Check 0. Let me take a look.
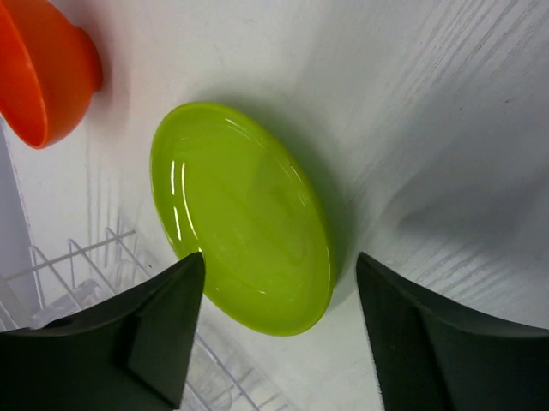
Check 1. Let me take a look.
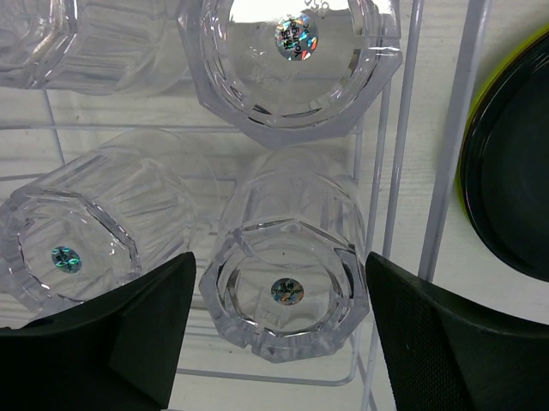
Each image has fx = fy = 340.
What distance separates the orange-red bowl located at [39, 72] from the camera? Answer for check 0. 0.199 m
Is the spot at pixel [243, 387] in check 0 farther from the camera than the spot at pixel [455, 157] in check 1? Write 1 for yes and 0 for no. 1
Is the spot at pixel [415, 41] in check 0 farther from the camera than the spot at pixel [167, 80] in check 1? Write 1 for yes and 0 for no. 0
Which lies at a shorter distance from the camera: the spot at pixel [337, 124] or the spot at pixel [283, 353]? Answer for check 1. The spot at pixel [337, 124]
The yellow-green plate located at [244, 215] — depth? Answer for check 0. 0.209 m
